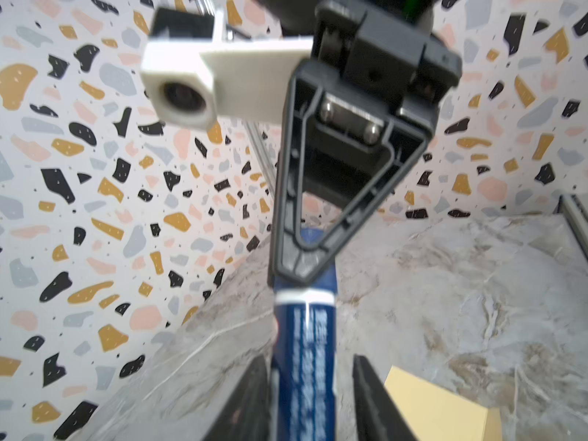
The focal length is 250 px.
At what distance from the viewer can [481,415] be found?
0.801 feet

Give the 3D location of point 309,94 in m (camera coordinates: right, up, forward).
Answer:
(0.007, 0.053, 0.114)

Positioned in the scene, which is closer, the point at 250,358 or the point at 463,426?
the point at 463,426

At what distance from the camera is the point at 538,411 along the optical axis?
0.23 meters

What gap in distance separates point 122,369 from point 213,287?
0.24 meters

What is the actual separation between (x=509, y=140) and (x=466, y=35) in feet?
0.70

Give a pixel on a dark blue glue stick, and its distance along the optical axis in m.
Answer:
[305,344], 0.085 m

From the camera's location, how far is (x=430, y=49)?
0.10m

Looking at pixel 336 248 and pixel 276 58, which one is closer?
pixel 336 248

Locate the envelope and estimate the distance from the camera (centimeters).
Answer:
(437, 404), 26.7 centimeters

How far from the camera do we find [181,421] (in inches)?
14.69

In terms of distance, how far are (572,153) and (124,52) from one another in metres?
0.90

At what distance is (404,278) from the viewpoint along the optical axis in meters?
0.45

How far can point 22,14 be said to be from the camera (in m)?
0.44

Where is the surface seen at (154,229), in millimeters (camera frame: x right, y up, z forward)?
(-303, -19, 569)

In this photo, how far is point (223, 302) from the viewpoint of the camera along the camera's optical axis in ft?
1.92

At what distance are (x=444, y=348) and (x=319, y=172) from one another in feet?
1.06

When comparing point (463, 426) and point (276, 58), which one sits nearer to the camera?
point (276, 58)

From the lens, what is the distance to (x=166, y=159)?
595 mm
